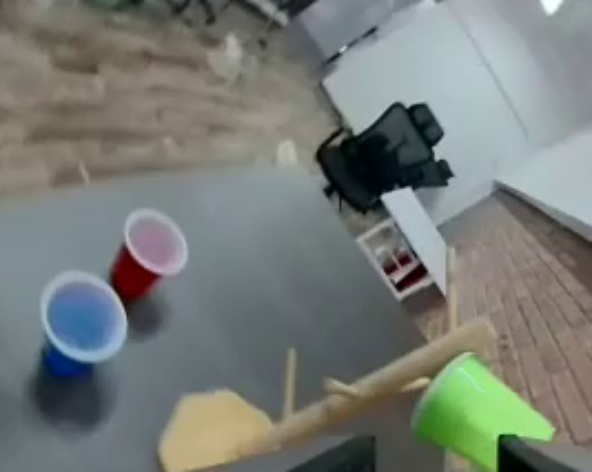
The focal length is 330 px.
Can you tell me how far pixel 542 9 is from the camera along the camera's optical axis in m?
3.022

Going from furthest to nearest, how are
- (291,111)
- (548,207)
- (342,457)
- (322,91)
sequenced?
1. (322,91)
2. (291,111)
3. (548,207)
4. (342,457)

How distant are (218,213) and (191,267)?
0.141 metres

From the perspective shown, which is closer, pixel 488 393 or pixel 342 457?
pixel 342 457

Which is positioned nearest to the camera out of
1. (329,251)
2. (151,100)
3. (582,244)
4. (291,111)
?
(329,251)

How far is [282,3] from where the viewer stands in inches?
165.03

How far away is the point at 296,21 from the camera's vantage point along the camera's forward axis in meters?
4.912

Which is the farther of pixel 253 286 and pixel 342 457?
pixel 253 286

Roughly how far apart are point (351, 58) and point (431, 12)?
122.8 centimetres

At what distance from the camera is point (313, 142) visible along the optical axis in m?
3.674

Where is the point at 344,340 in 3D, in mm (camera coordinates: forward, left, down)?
(681, -93, 215)

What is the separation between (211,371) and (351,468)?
385 millimetres

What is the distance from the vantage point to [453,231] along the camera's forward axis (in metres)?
3.139

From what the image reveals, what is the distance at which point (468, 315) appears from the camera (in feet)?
4.042

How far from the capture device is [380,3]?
13.887ft

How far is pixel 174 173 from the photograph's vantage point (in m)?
0.605

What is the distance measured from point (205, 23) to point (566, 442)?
380.8 cm

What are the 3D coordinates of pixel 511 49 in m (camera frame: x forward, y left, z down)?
(3.338, -2.423, -2.443)

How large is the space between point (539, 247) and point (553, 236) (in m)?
0.104

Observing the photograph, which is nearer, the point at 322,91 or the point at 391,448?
the point at 391,448

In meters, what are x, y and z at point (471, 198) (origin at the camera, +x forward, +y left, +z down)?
(3.901, -2.185, -0.535)

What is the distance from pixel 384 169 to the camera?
8.493 ft

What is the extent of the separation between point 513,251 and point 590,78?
3.278 metres
